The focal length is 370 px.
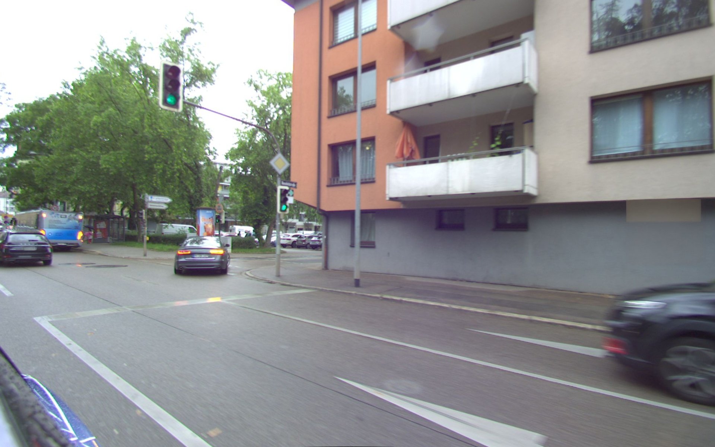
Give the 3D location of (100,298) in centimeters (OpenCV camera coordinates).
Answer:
(-565, 165, 834)

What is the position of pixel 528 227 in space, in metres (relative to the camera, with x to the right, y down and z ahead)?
(5.19, 0.14, 10.89)

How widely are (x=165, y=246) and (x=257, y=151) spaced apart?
12.1 m

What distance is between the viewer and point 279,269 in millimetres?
16290

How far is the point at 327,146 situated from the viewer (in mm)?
15105

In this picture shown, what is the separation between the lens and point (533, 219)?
10593 mm

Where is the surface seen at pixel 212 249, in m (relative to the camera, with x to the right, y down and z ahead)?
(-5.02, 0.95, 13.36)

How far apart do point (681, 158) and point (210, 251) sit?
13640mm

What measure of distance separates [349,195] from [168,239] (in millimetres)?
25158

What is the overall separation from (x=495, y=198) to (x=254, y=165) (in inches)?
878

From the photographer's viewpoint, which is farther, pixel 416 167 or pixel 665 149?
pixel 416 167

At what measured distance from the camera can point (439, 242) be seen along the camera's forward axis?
40.6 ft

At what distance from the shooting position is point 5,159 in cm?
5082

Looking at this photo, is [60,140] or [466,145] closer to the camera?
[466,145]

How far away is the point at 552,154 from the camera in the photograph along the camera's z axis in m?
10.0

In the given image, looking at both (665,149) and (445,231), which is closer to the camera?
(665,149)

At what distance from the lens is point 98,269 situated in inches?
603

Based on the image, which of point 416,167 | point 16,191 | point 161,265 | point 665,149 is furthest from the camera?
point 16,191

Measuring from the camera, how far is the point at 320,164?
50.0 ft

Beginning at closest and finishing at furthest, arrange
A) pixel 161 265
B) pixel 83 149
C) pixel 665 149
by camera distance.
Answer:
pixel 665 149 < pixel 161 265 < pixel 83 149

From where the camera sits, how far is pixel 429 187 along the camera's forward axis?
11153 mm

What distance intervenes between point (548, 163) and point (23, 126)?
54.3 meters

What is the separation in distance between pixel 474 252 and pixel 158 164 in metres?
24.7
